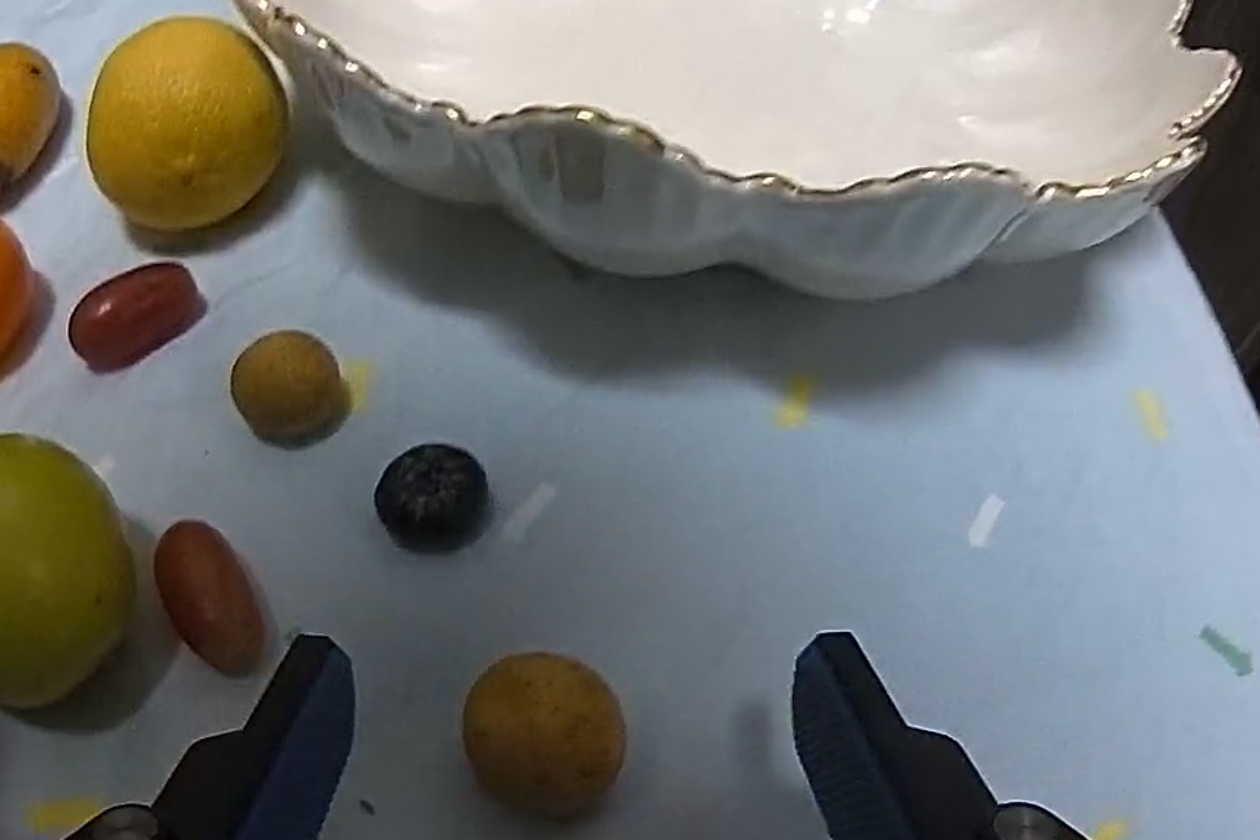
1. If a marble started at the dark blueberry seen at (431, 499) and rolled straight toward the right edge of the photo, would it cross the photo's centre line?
Yes.
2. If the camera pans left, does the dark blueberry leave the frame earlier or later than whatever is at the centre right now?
Later.
